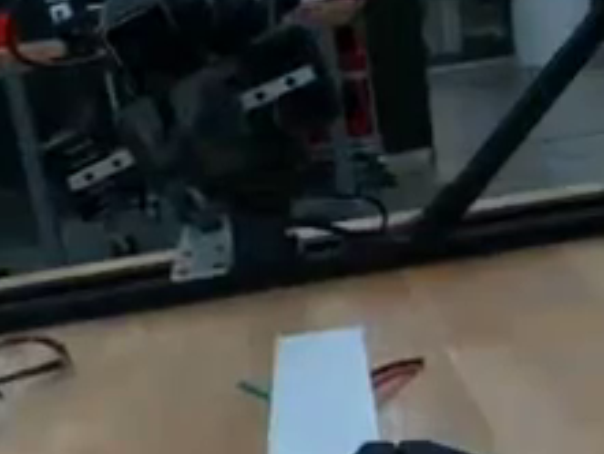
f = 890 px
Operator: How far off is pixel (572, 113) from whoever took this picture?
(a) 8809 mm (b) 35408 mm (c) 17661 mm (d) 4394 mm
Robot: (d) 4394 mm
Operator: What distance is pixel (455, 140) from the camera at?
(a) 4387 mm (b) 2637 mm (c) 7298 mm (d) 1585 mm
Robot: (a) 4387 mm
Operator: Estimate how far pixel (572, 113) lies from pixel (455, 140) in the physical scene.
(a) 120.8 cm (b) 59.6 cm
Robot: (b) 59.6 cm
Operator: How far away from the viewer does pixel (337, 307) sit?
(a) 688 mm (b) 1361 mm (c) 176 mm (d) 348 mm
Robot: (a) 688 mm
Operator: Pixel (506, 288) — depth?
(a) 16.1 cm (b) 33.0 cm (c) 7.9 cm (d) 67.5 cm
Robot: (d) 67.5 cm
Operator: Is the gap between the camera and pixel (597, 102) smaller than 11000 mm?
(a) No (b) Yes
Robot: (b) Yes
